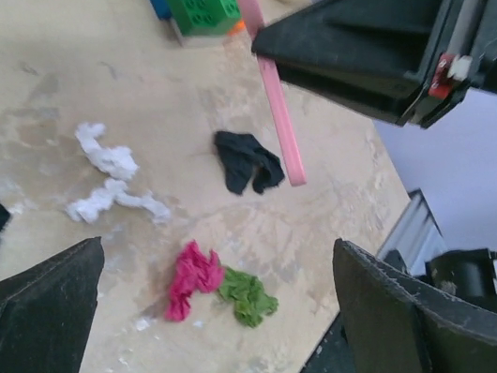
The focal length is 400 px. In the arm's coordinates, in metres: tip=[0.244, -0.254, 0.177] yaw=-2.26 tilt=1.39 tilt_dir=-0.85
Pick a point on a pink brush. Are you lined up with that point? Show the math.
Pink brush: pixel (278, 99)
Spot straight below the gripper: (52, 311)
Gap right in the image ~ 0.031 m
Gap up in the image ~ 0.083 m
Image right, in the arm's axes = (cos(yaw), sin(yaw)) = (cos(-2.26), sin(-2.26)) = (-0.636, -0.772)
Image up, in the arm's axes = (-sin(yaw), cos(yaw)) = (0.772, -0.636)
Move = gap right * image right + gap up * image up = 0.031 * (-0.636, -0.772) + 0.083 * (0.772, -0.636) = (0.044, -0.077) m
Goal = tip + move = (0.244, -0.254) + (0.044, -0.077) = (0.288, -0.331) m
Length of the move = sqrt(0.044**2 + (-0.077)**2) = 0.089 m
Lined up (within 0.02 m)? 0.089 >= 0.02, so no
